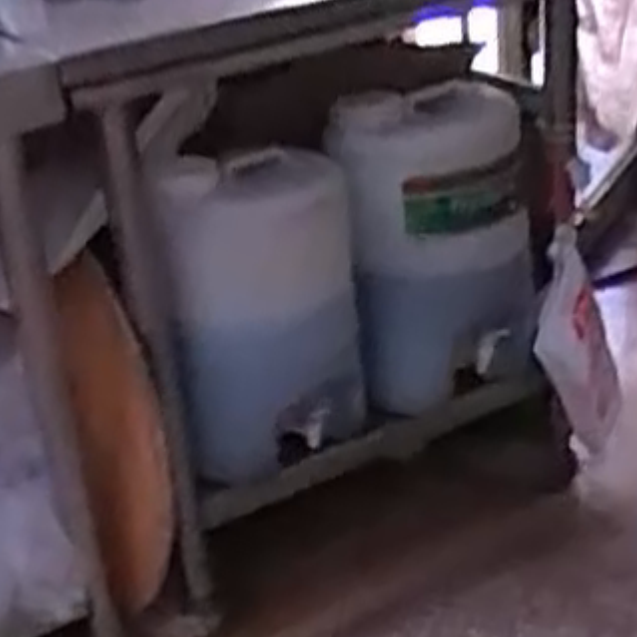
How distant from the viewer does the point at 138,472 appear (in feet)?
5.64

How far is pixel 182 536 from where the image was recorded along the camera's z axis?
69.59 inches

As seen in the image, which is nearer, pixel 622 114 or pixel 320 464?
pixel 320 464

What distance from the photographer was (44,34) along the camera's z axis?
1609 mm

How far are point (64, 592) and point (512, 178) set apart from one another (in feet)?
2.73

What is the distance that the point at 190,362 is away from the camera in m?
1.75

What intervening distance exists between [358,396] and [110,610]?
18.59 inches

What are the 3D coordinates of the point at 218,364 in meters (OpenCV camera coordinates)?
(-0.125, 0.058, 1.754)

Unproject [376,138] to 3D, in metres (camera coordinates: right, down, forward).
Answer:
(0.077, -0.235, 1.847)

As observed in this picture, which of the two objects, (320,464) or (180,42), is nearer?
(180,42)

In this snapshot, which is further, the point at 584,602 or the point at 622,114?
the point at 622,114

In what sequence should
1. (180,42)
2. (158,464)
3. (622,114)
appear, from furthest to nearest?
(622,114), (158,464), (180,42)

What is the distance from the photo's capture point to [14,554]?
5.201 feet

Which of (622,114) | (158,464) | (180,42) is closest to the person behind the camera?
(180,42)

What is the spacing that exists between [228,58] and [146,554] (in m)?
0.63

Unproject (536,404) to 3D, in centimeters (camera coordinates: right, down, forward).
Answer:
(32.0, 12.6, 202.7)

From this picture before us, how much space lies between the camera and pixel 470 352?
1.99 meters

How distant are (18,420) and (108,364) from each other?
13.1cm

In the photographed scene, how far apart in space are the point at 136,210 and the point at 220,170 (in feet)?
0.42

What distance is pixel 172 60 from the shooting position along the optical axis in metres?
1.51

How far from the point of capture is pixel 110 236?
163.7 centimetres

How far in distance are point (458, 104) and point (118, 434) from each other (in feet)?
2.04

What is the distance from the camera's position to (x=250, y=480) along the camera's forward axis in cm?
181.3
